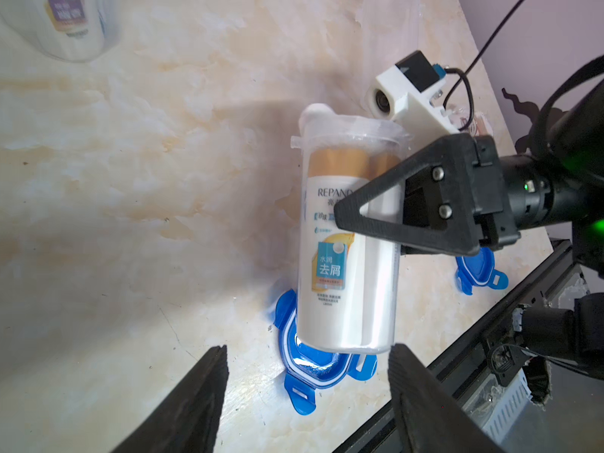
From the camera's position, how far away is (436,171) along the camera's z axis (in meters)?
0.15

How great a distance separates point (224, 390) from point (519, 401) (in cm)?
47.3

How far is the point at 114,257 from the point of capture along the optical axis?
0.19 meters

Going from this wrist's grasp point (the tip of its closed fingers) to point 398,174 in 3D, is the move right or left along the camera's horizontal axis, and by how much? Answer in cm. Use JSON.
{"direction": "right", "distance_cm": 5.4}

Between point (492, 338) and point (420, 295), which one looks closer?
point (420, 295)

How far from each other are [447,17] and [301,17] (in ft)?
1.32

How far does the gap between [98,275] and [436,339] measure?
0.36 meters

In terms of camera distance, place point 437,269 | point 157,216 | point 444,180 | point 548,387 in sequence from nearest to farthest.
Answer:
1. point 444,180
2. point 157,216
3. point 437,269
4. point 548,387

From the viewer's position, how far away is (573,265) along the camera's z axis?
54.2cm

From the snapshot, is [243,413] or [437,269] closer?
[243,413]

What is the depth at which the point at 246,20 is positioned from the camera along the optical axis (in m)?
0.28

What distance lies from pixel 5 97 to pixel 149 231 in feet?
0.42

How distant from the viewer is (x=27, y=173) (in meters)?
0.18

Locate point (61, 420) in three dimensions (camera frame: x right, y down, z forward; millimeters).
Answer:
(-151, 114, 166)

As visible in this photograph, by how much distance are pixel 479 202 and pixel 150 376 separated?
9.68 inches

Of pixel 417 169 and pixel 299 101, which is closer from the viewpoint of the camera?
pixel 417 169

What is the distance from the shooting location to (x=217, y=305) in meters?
0.22

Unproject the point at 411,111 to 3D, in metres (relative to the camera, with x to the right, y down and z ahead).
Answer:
(0.086, -0.085, 0.196)

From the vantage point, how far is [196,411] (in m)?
0.07

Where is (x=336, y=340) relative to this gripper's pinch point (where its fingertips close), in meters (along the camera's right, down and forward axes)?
(0.020, 0.018, 0.061)

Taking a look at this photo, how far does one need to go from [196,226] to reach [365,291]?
0.492 feet

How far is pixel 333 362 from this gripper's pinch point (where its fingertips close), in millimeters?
175

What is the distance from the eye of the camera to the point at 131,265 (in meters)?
0.20

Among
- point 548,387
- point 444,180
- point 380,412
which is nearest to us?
point 444,180

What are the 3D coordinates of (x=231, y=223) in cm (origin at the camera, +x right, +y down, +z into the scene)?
(-6.4, -0.3, 23.5)

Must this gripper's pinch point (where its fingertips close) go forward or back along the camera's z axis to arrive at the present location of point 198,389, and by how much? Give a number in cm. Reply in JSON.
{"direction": "back", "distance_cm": 2.3}

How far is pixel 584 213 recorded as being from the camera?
0.18 metres
